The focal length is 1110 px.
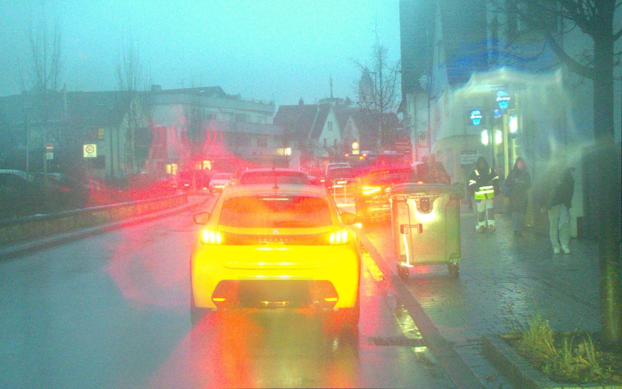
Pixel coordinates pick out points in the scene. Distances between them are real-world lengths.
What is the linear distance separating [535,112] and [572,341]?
1923cm

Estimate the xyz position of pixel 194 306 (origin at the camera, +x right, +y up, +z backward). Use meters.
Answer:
(-1.08, -1.09, -10.49)

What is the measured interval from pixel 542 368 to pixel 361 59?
28312 millimetres

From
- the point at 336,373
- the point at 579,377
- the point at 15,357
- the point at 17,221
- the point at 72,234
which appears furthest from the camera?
the point at 72,234

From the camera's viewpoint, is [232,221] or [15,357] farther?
[232,221]

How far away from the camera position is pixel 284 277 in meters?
10.5

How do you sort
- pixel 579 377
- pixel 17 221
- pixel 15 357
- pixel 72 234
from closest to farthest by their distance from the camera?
pixel 579 377, pixel 15 357, pixel 17 221, pixel 72 234

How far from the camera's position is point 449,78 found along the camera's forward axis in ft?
173

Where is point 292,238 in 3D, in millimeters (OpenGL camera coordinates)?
(-156, -452, -10526)

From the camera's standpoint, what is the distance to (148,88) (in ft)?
142

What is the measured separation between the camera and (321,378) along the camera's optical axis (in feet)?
28.1

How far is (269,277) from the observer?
1049 cm

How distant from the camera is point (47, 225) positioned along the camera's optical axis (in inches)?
960

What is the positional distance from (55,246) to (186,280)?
1233 centimetres

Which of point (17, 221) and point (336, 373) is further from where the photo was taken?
point (17, 221)

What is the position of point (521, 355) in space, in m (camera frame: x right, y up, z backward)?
(1.64, -1.26, -8.56)

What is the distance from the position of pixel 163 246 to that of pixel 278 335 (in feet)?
4.48

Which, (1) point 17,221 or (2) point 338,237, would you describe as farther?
(1) point 17,221

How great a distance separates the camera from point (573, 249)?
1878 centimetres

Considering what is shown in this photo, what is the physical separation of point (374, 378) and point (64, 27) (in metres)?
22.7

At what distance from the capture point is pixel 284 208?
10766 mm

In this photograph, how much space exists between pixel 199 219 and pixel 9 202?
1181 cm

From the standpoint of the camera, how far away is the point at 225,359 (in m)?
10.4
